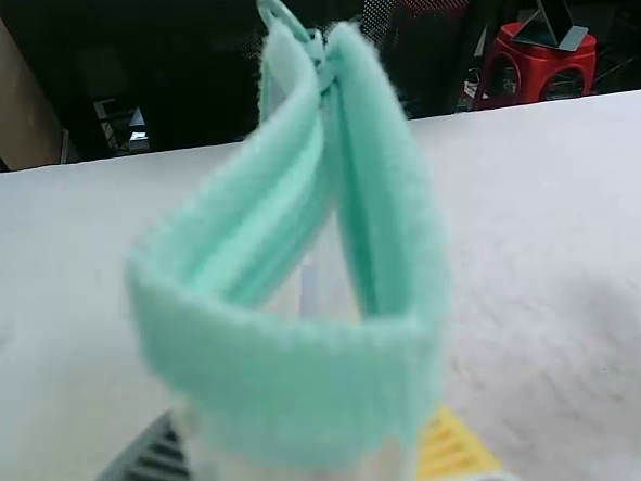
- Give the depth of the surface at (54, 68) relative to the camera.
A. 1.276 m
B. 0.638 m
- A.
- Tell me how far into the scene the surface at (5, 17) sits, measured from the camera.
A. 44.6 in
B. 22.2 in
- A.
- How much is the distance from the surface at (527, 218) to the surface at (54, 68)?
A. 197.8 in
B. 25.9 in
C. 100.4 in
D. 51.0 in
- D.
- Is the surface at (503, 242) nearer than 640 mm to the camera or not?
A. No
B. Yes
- B.
